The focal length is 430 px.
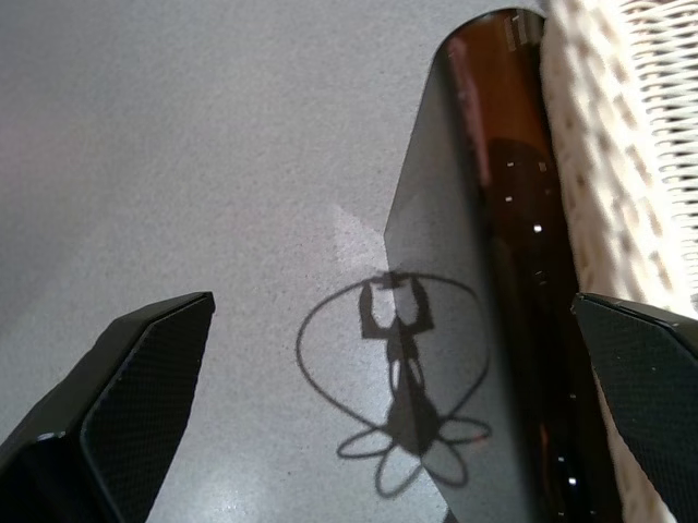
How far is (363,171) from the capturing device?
1.787ft

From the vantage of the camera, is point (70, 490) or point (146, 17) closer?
point (70, 490)

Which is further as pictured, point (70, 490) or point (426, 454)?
point (426, 454)

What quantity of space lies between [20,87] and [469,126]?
81.0 cm

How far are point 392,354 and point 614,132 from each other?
434mm

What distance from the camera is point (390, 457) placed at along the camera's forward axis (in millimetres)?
497

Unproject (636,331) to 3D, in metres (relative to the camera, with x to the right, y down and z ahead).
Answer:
(0.056, 0.013, 0.081)

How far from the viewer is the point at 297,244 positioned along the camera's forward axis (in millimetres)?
551

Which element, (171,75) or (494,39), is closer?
(494,39)

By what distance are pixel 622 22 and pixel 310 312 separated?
0.464 meters

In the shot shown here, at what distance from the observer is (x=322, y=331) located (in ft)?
1.746

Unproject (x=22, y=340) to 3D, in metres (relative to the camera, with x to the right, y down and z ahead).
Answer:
(-0.476, 0.111, 0.619)

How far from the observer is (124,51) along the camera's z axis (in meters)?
0.650

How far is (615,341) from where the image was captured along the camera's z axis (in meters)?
0.089

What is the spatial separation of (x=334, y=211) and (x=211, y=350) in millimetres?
242

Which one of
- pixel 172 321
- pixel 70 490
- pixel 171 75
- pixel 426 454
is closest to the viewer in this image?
pixel 70 490

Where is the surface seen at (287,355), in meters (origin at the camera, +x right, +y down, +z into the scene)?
(-0.074, 0.114, 0.537)

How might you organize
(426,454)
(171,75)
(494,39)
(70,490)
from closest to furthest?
1. (70,490)
2. (494,39)
3. (426,454)
4. (171,75)

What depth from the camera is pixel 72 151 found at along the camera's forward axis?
0.649 meters

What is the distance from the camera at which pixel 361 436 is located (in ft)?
1.663

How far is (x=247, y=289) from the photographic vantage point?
0.557m

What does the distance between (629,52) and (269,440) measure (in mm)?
529

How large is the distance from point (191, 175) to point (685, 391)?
24.03 inches
